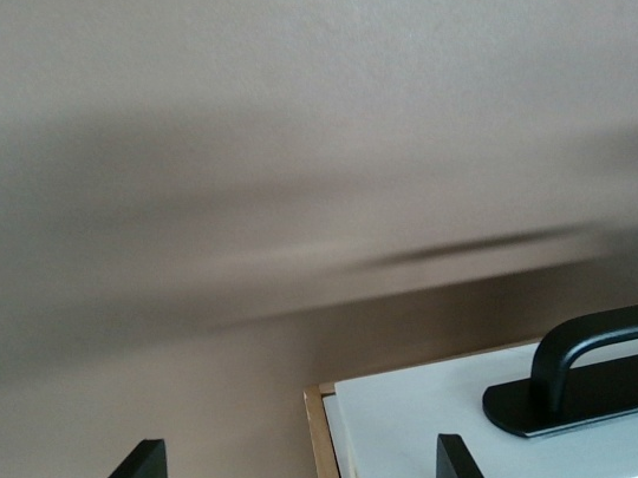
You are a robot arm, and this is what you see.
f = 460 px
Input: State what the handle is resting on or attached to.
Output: The handle is on a flat white panel.
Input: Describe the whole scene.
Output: A plain greyish-beige surface with soft shadows and faint reflections fills most of the view. At the lower right is a white panel with a light wooden edge and a black curved handle on it. The dark tips of the gripper show along the bottom edge.
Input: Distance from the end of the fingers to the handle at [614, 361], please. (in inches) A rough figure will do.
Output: 7 inches
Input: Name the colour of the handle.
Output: The handle is black.
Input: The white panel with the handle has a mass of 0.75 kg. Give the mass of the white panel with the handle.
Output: The white panel with the handle has a mass of 0.75 kg.
